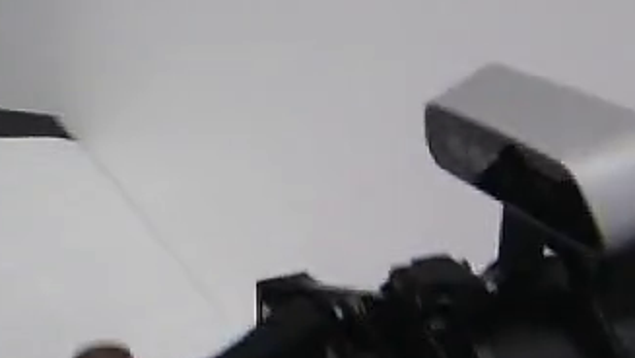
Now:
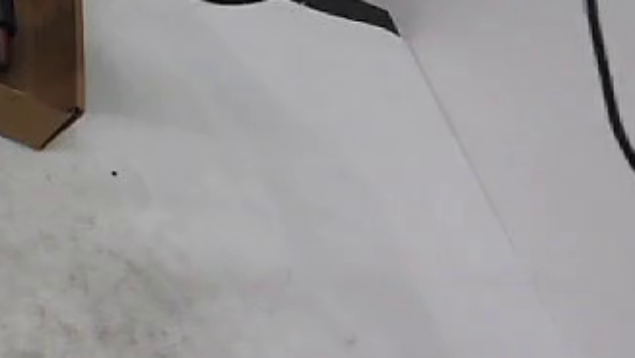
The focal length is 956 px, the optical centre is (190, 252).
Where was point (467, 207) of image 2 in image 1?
[173, 299]
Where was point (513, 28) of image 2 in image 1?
[172, 117]
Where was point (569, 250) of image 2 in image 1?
hidden
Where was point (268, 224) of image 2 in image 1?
out of view
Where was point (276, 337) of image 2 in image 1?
out of view
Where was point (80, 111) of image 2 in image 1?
out of view
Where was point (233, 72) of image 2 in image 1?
out of view
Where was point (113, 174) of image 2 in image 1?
out of view
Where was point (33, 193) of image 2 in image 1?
out of view
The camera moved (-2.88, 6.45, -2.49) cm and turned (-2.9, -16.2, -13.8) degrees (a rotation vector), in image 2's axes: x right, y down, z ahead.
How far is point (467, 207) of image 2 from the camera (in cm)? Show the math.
In image 1: (173, 299)
Lens distortion: small
Corrected for the turn = (173, 299) rotated by (2.9, 16.2, 13.8) degrees = (441, 279)
Parallax in y = 279 - 207 = 72 px
Pixels from centre = 279 - 252 = 27 px
Depth = (focal length * move down - pixels from centre * move ahead) / parallax = (956 * 6.45 - 27 * (-2.49)) / 72 = (6166.2 - (-67.23)) / 72 = 6233.43 / 72 = 86.6 cm
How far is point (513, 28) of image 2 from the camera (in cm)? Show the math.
In image 1: (172, 117)
Lens distortion: small
Corrected for the turn = (172, 117) rotated by (2.9, 16.2, 13.8) degrees = (488, 94)
Parallax in y = 94 - 28 = 66 px
Pixels from centre = 94 - 252 = -158 px
Depth = (focal length * move down - pixels from centre * move ahead) / parallax = (956 * 6.45 - (-158) * (-2.49)) / 66 = (6166.2 - 393.42) / 66 = 5772.78 / 66 = 87.5 cm
